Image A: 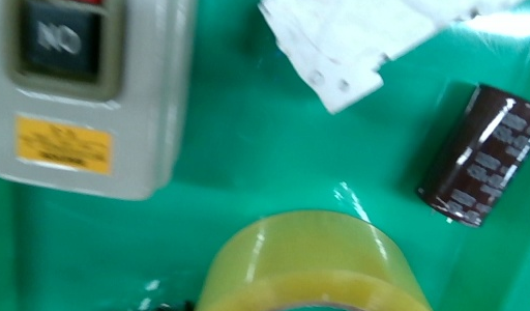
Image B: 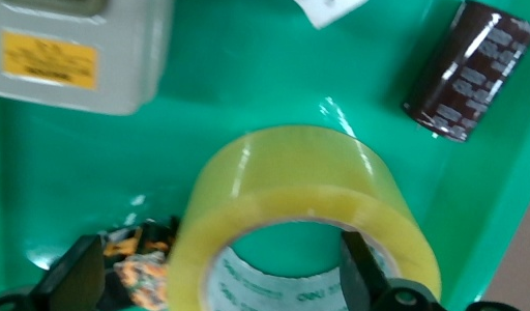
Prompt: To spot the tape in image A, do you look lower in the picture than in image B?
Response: Yes.

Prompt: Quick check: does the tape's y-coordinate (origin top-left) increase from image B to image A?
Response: Yes.

